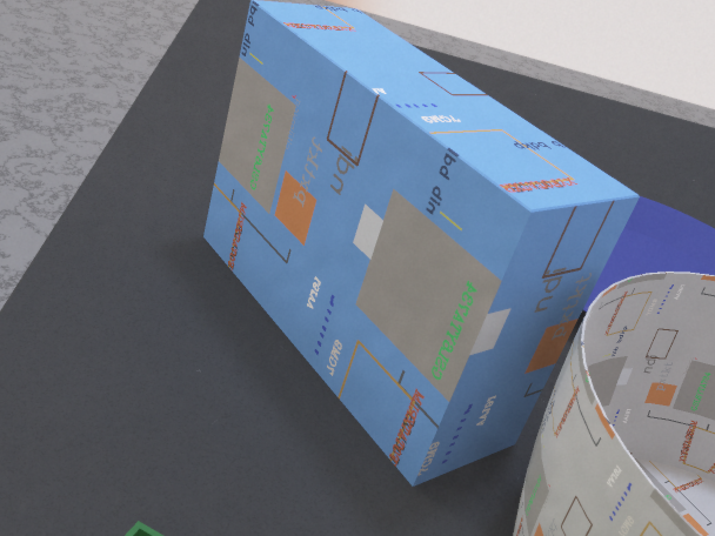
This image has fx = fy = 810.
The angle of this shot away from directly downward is 59 degrees.
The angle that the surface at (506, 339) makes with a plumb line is 0 degrees.
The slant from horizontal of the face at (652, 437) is 78 degrees.
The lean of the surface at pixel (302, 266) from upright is 0 degrees.
